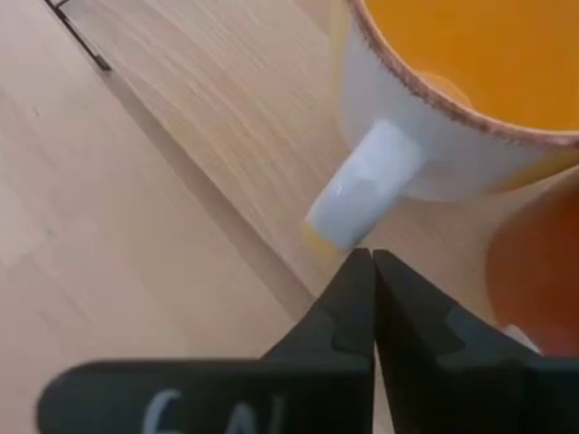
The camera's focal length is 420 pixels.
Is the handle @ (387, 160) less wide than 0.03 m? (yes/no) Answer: Yes.
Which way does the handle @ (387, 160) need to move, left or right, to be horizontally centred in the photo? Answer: Left.
